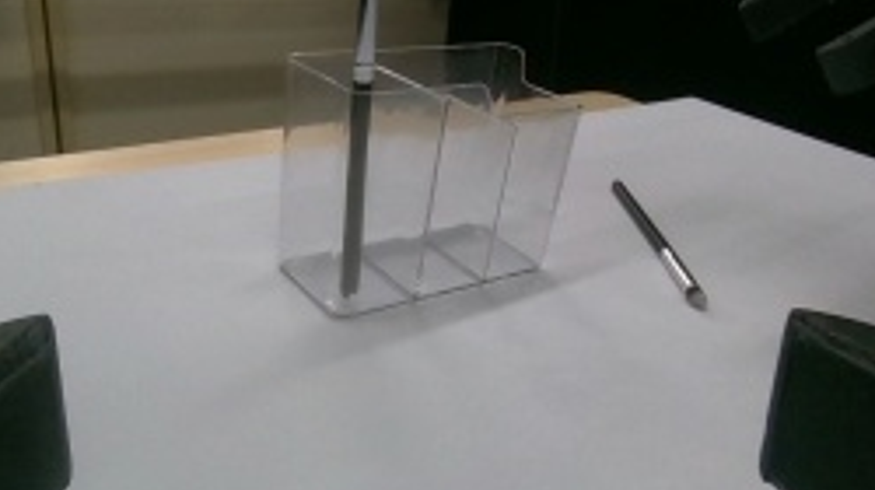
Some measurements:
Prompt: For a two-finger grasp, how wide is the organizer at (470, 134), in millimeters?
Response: 133 mm.

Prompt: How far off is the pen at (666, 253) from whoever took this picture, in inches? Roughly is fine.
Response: 16 in.

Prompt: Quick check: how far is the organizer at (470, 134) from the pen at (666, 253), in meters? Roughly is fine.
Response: 0.16 m.

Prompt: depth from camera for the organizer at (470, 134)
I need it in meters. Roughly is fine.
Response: 0.32 m.

